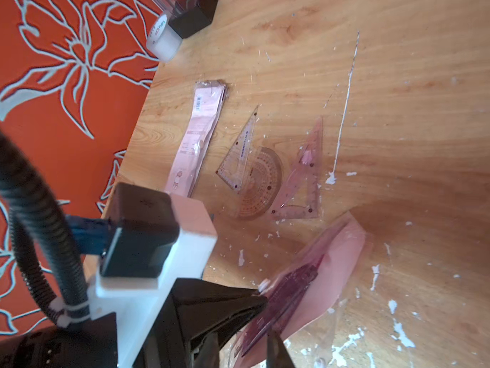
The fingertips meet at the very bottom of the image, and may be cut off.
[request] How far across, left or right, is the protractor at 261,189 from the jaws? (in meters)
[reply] right 0.022 meters
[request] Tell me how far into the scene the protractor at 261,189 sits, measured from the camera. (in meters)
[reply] 0.316 meters
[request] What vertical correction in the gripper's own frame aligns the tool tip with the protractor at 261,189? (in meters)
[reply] down 0.032 meters
